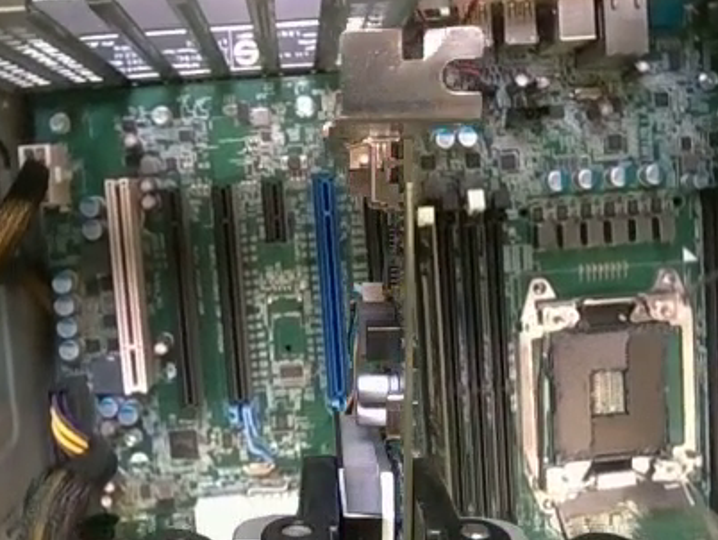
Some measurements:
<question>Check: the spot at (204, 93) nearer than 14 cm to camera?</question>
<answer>no</answer>
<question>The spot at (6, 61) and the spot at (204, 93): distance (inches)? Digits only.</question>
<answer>3.2</answer>
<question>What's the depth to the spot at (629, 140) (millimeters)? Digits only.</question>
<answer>299</answer>
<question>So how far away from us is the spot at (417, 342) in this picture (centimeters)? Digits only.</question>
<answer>29.5</answer>
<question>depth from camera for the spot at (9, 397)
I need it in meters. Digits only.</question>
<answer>0.253</answer>
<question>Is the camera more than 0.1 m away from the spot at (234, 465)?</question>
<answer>yes</answer>
